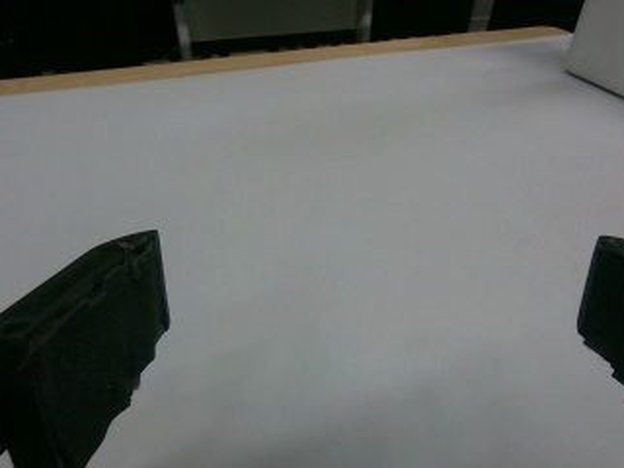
Q1. Work out whether the spot at pixel (426, 441) or the spot at pixel (86, 30) is the more distant one.
A: the spot at pixel (426, 441)
B: the spot at pixel (86, 30)
A1. B: the spot at pixel (86, 30)

Q2. Figure out whether the spot at pixel (311, 104) or the spot at pixel (574, 293) is nearer the camera.
A: the spot at pixel (311, 104)
B: the spot at pixel (574, 293)
A2. B: the spot at pixel (574, 293)

Q3. What's the straight distance from the spot at pixel (86, 30) over to the spot at pixel (453, 301)?
A: 69.9 in
B: 111.2 in
A3. A: 69.9 in

Q4. whats closer to the camera the spot at pixel (309, 162) or the spot at pixel (453, 301)
A: the spot at pixel (309, 162)
B: the spot at pixel (453, 301)
A4. B: the spot at pixel (453, 301)

Q5. How far into the scene is the spot at pixel (61, 170), counting from the camera?
A: 23.0 in
B: 11.0 in
C: 5.3 in
D: 2.5 in
A5. B: 11.0 in

